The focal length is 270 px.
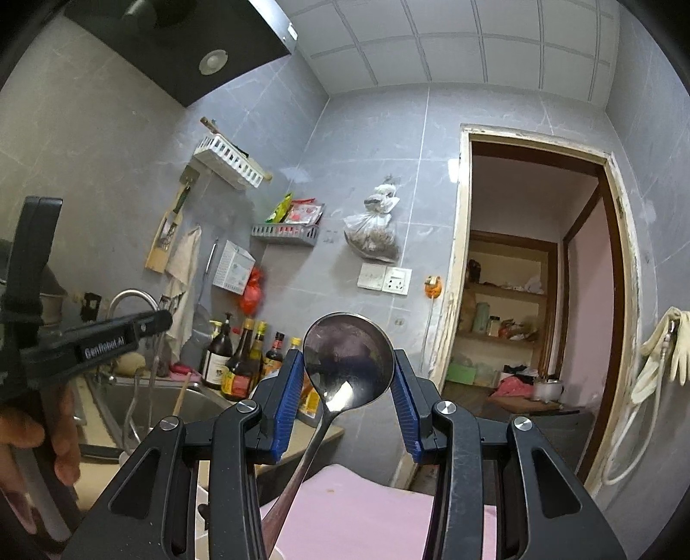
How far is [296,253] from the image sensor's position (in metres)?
1.031

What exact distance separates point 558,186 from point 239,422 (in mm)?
2149

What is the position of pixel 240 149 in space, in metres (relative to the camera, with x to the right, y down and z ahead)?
(-0.381, -0.517, 0.843)

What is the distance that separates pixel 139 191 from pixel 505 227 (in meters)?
2.320

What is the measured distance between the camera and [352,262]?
921 mm

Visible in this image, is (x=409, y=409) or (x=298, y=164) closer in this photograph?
(x=409, y=409)

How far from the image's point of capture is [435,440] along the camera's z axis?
0.066 metres

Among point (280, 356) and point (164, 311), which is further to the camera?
point (280, 356)

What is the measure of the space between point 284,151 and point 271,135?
11.4 centimetres

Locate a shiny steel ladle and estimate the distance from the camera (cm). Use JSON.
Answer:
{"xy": [348, 359], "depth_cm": 10.5}

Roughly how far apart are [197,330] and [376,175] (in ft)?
2.939

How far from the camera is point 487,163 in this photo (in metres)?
1.460

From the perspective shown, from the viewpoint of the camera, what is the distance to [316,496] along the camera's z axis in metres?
0.355

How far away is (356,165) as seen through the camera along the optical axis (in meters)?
1.040

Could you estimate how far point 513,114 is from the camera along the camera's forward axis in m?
0.813

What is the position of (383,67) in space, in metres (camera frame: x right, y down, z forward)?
(0.210, -1.132, 1.002)

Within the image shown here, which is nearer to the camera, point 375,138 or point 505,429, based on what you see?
point 505,429

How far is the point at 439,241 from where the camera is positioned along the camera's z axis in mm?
824
